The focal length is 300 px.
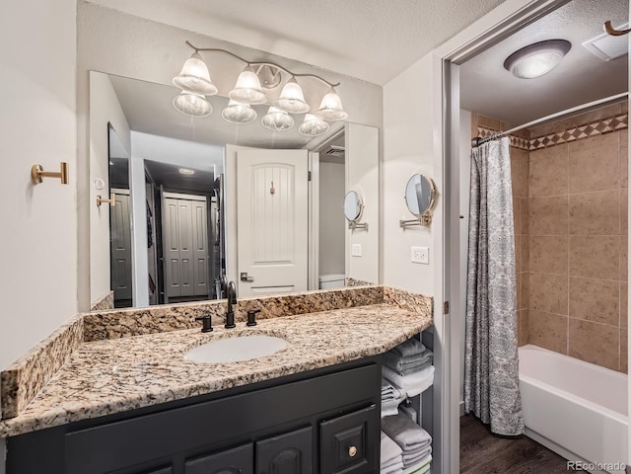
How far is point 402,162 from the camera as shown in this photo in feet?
5.68

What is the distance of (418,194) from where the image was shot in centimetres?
159

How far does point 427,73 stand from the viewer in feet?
5.17

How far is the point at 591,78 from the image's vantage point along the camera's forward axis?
6.20 ft

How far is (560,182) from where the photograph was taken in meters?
2.52

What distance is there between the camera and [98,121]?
1.24 metres

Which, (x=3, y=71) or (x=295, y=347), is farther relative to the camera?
(x=295, y=347)

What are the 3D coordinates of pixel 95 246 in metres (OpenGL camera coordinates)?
(-0.89, -0.04, -1.22)

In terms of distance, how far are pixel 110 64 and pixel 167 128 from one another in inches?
12.1

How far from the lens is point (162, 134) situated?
4.57 feet

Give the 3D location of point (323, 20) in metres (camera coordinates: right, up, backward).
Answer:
(0.04, 0.96, -1.33)

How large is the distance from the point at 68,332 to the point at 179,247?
536mm

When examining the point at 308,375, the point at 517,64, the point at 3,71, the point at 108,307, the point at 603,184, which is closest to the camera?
the point at 3,71

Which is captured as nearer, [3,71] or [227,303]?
[3,71]

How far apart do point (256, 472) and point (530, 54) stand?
7.40ft

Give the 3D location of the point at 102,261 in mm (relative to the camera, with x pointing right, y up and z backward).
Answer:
(-886, -100, -1246)

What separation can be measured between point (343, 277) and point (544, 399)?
4.92 feet

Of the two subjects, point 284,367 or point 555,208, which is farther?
point 555,208

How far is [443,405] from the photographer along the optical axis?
4.99ft

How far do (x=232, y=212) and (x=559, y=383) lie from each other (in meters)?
2.83

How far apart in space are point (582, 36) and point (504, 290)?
4.83 feet

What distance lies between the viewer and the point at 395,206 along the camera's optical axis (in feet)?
5.85

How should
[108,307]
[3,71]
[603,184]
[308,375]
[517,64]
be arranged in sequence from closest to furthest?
[3,71] < [308,375] < [108,307] < [517,64] < [603,184]
